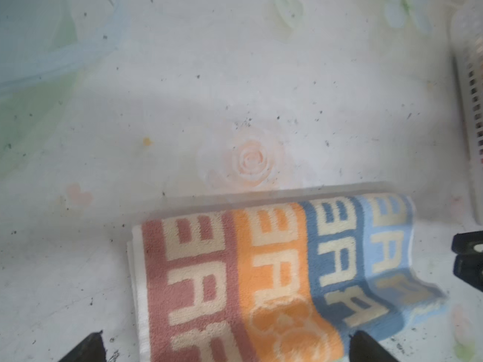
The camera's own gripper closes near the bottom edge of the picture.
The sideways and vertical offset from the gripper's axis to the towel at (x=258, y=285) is 0.024 m to the right and 0.049 m down.
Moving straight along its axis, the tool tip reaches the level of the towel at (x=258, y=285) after 0.083 m.
